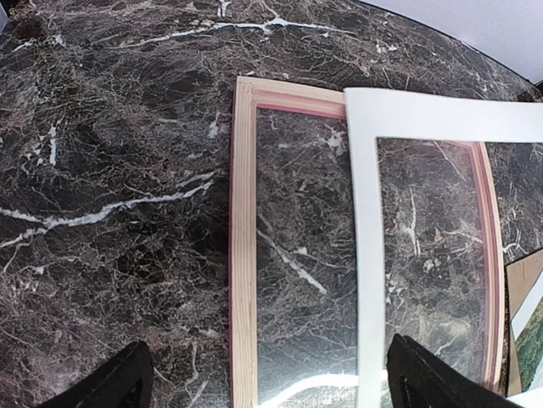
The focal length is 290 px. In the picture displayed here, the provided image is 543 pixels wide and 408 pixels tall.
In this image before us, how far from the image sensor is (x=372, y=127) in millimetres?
284

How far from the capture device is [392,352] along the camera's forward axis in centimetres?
9.0

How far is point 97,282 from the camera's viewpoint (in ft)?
0.641

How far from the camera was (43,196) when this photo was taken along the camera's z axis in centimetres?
19.7

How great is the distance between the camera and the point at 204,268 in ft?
0.715

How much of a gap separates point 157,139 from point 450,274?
1.077ft

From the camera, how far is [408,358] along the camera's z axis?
0.077 metres

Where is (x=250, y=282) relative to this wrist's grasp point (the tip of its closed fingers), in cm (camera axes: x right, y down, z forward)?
(-1.2, 0.1, 11.1)

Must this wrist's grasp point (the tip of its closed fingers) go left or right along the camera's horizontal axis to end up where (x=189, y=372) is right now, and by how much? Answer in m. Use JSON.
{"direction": "left", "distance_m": 0.060}

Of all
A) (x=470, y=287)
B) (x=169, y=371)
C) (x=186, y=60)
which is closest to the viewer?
(x=169, y=371)

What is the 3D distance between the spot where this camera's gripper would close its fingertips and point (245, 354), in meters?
0.115

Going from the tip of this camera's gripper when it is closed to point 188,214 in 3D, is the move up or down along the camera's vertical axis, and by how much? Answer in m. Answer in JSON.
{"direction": "up", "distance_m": 0.047}

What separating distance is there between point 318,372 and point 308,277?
0.279 ft

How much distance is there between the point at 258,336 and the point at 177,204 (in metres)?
0.122

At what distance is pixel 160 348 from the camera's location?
0.641ft

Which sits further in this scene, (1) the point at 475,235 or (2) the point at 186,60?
(1) the point at 475,235

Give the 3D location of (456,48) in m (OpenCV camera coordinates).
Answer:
(0.342, -0.277, 0.387)

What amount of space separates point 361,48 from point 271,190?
228 mm

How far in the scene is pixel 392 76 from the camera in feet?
1.038

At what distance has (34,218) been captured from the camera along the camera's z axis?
192mm

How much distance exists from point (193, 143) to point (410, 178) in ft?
0.729

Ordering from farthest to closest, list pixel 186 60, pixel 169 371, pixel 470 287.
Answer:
pixel 470 287
pixel 186 60
pixel 169 371

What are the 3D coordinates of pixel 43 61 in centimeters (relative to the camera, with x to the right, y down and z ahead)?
(-23.3, -15.1, 22.0)

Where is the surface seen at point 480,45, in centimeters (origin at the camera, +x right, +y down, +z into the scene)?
(45.6, -33.5, 43.0)

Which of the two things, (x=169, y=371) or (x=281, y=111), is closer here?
(x=169, y=371)

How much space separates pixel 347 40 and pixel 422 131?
0.144m

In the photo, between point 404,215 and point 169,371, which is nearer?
point 169,371
